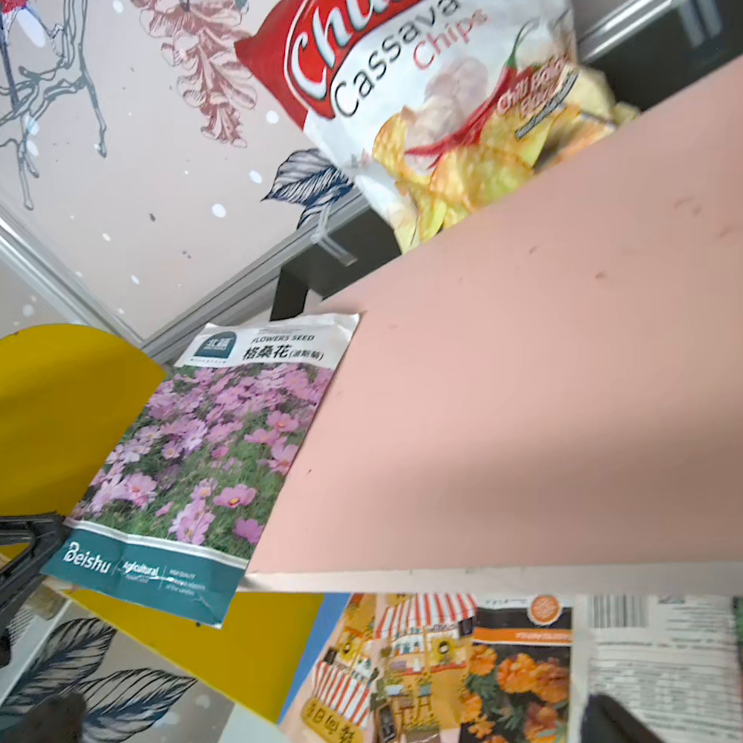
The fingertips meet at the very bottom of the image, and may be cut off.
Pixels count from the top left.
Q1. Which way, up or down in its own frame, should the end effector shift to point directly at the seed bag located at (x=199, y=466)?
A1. In the gripper frame, the vertical direction toward the seed bag located at (x=199, y=466) is down.

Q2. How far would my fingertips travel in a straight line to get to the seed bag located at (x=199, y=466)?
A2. The Euclidean distance from the gripper fingertips to the seed bag located at (x=199, y=466) is 17.4 cm.

